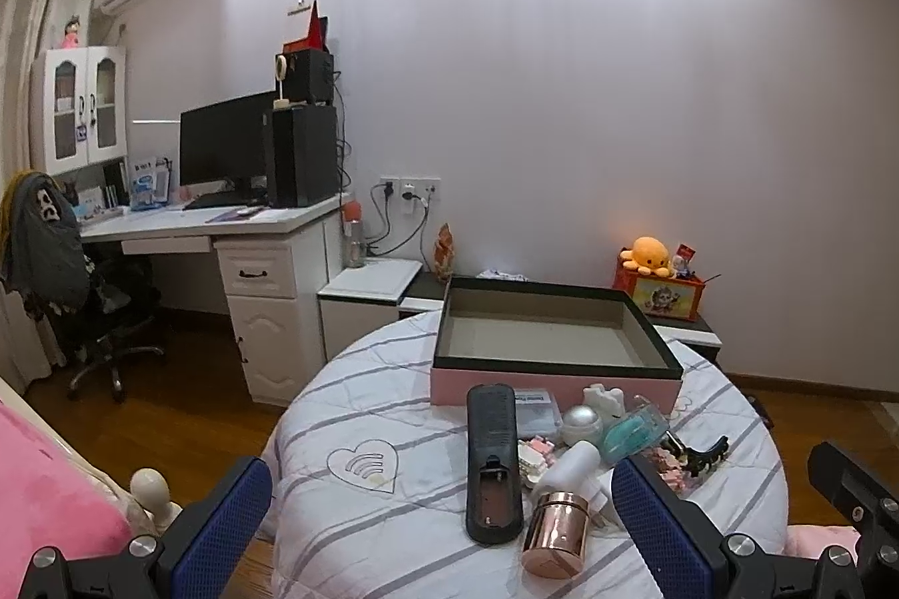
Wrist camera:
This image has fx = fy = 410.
depth of the rose-gold jar	0.243 metres
the black remote real width	0.041 metres
the box at column 553, row 338 camera range	0.572 metres
